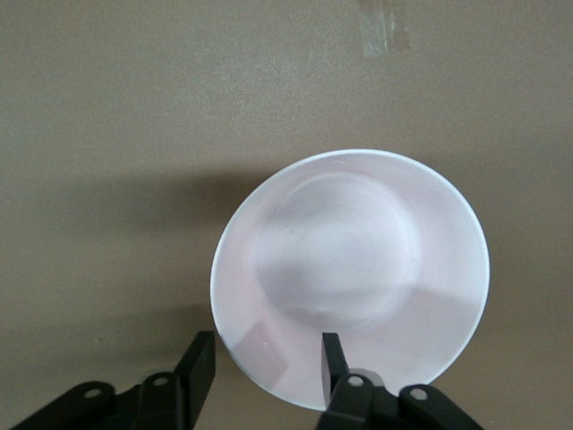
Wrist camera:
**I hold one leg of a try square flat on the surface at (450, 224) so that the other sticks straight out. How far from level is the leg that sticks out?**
Approximately 21 deg.

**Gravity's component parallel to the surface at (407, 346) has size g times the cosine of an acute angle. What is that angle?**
Approximately 28 deg.

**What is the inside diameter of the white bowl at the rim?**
Approximately 11cm.

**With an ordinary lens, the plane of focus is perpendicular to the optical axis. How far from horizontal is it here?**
Approximately 13 deg.

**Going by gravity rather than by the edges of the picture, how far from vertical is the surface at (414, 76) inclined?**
Approximately 90 deg.

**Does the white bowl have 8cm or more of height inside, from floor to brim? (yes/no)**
No.

